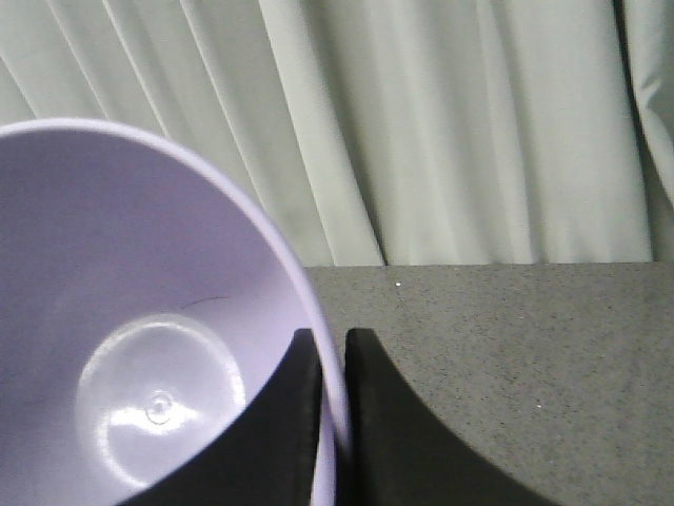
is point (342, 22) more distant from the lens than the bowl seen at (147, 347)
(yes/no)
Yes.
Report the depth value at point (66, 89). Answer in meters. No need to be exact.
0.87
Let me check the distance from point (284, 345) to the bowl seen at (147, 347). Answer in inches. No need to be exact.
2
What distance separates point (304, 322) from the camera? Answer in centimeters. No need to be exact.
14
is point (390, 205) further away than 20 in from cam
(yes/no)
Yes.
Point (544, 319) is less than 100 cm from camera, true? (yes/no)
Yes.
